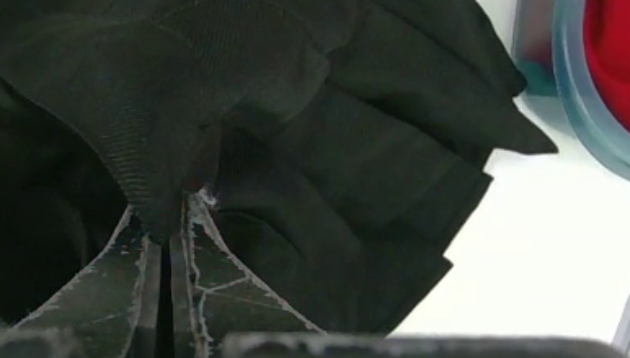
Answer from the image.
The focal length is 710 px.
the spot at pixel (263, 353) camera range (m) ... 0.035
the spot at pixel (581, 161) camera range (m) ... 0.513
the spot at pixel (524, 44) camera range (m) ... 0.471
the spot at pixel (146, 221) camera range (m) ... 0.117
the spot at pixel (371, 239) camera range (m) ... 0.417
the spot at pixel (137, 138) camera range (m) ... 0.129
